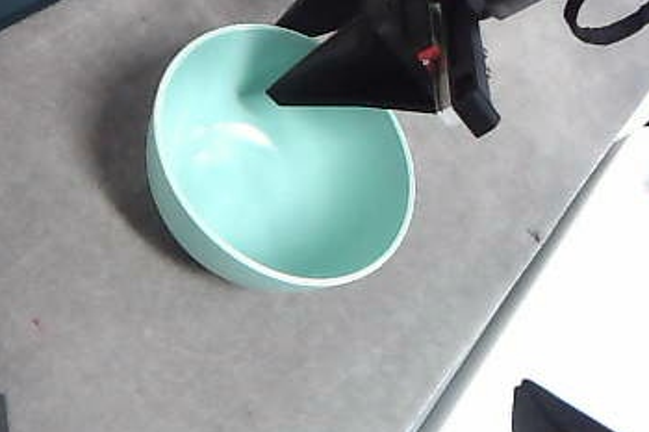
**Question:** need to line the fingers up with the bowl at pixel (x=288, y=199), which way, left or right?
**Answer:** right

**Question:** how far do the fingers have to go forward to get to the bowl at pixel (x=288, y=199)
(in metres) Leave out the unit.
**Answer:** 0.270

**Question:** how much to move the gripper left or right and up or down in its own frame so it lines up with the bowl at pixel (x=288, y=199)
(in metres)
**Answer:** right by 0.011, down by 0.066

